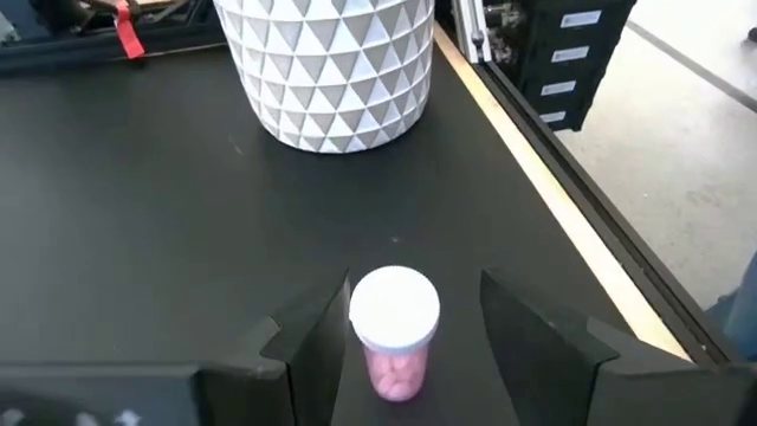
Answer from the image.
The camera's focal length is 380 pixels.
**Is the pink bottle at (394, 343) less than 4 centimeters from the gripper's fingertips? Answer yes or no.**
yes

